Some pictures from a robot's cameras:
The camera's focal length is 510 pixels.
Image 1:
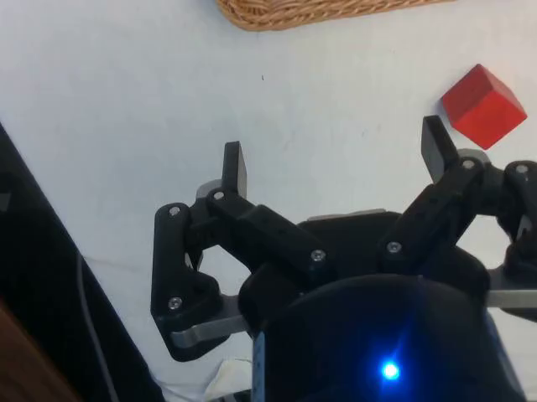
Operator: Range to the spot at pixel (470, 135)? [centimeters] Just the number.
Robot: 48.1
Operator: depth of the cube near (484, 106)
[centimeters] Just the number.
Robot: 45.9
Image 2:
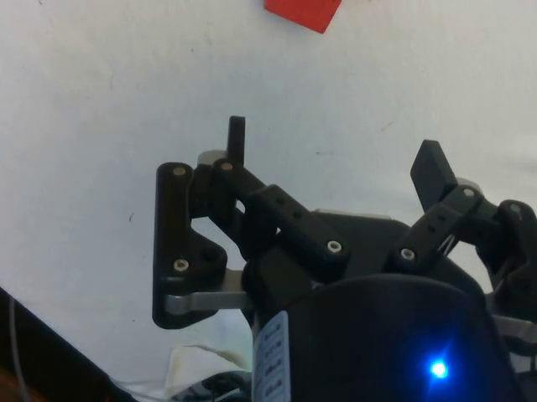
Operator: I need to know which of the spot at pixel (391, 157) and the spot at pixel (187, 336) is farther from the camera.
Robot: spot at pixel (187, 336)
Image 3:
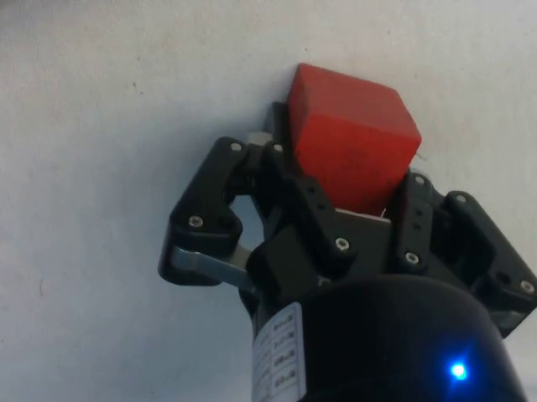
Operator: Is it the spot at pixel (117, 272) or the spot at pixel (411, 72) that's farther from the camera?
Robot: spot at pixel (117, 272)
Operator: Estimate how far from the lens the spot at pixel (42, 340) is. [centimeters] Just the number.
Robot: 33.3
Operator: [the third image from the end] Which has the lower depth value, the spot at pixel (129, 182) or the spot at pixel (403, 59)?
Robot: spot at pixel (403, 59)
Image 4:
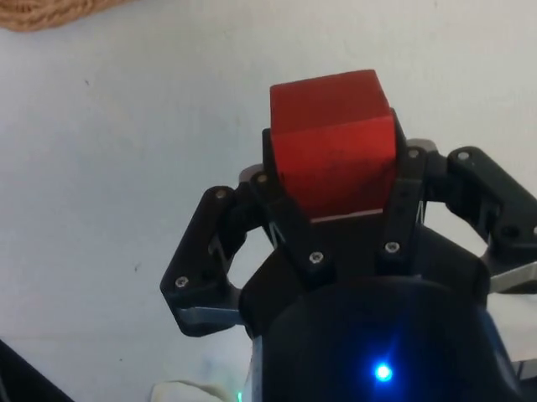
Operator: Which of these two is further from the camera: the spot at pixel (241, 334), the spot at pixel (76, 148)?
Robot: spot at pixel (241, 334)
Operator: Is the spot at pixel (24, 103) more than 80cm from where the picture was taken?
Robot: No.
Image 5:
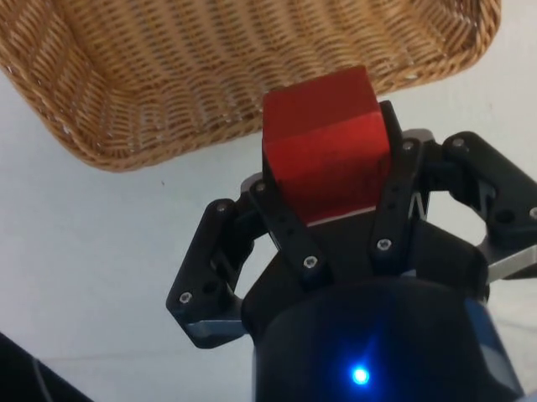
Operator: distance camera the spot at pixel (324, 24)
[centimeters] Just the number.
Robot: 36.0
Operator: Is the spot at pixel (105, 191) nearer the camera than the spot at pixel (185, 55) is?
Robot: No.
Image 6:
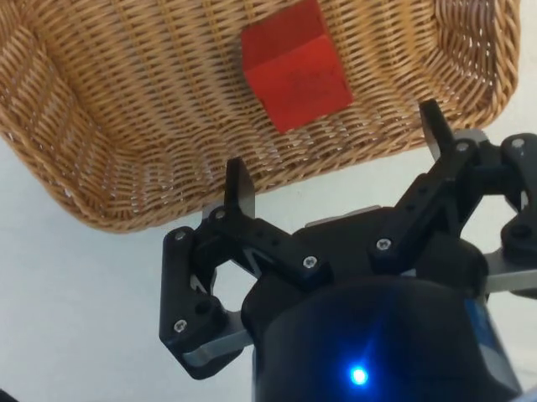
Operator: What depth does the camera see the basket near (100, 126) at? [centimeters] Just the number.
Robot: 35.7
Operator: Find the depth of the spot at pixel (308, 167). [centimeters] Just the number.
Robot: 33.6
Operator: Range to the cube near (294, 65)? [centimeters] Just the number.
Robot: 28.3
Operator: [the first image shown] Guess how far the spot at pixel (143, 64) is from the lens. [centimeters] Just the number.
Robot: 49.2
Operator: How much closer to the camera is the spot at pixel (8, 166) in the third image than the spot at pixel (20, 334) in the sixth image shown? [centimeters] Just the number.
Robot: 28.8
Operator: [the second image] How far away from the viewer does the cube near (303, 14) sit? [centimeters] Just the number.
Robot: 37.1
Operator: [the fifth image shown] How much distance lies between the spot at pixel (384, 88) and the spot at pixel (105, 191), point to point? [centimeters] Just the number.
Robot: 27.1
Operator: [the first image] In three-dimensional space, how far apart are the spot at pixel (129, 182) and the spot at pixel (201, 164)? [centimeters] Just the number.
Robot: 9.1
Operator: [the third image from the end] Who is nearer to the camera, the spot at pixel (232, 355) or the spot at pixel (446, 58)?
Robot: spot at pixel (446, 58)
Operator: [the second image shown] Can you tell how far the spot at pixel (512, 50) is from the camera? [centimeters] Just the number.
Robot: 45.0
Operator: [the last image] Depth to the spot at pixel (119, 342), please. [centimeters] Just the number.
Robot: 56.5
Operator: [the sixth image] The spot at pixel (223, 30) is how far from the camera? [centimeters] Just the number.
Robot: 32.0
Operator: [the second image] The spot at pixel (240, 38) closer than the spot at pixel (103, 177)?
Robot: Yes.
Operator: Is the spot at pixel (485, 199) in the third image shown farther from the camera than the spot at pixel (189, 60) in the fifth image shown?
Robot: No.
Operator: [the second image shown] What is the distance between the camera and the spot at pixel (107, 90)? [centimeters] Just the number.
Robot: 46.7
